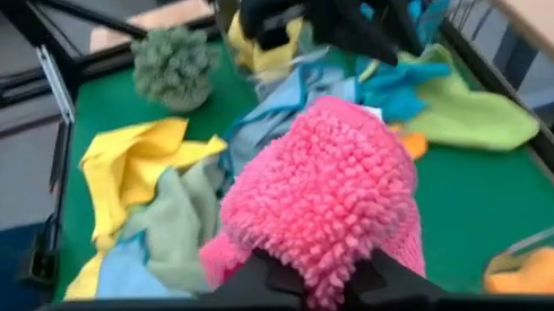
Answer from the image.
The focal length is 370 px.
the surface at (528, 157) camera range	51.4 cm.
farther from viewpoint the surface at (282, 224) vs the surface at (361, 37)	The surface at (361, 37).
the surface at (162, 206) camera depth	48.1 cm.
